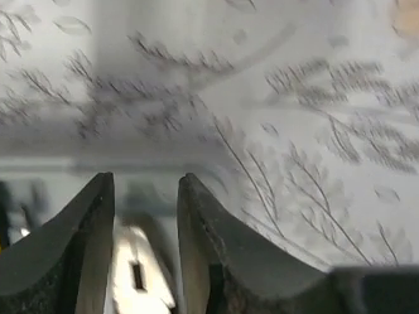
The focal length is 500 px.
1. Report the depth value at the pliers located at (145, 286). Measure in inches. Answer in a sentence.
The distance from the camera to the pliers located at (145, 286) is 7.4 in.
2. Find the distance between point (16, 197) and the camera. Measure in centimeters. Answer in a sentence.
The depth of point (16, 197) is 19.0 cm.
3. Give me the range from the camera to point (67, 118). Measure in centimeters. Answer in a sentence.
The distance between the lens and point (67, 118) is 17.5 cm.
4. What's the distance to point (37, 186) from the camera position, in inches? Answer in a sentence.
Point (37, 186) lies at roughly 7.4 in from the camera.
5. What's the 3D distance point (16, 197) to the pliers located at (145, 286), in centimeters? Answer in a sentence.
A straight line from point (16, 197) to the pliers located at (145, 286) would be 6.1 cm long.
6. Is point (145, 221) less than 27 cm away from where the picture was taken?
yes
